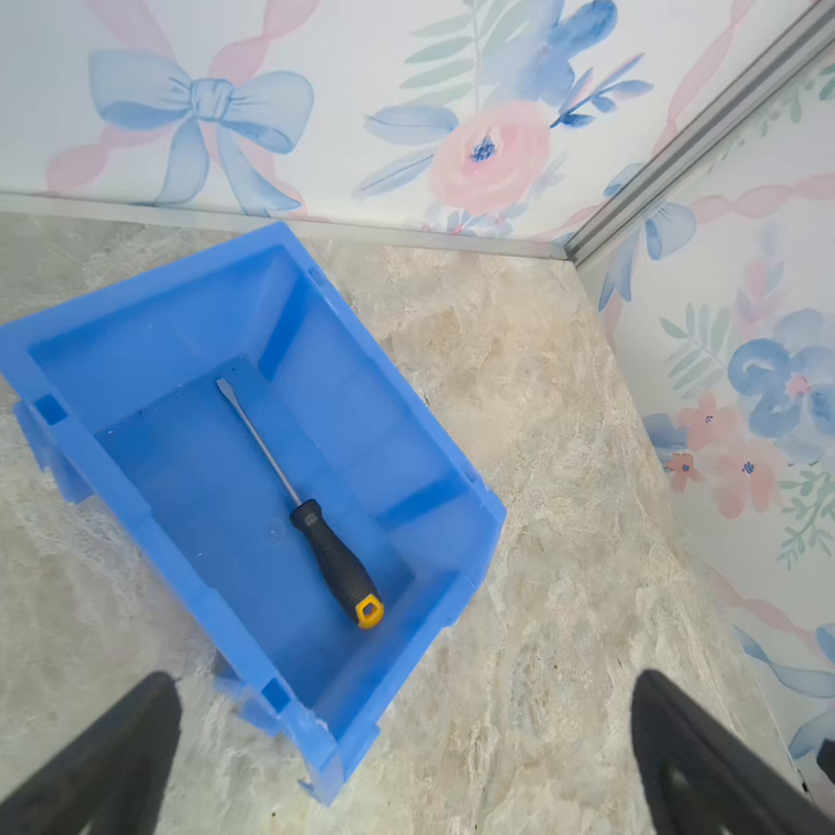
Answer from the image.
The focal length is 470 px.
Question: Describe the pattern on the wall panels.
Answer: Pastel flowers, leaves, ribbons and bows

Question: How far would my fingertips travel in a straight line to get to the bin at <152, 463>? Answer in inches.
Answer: 9.2

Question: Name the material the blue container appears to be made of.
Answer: Plastic

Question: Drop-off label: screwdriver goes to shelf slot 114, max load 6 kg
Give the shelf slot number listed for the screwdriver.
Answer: Slot 114

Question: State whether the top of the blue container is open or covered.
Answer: The top of the blue container is open.

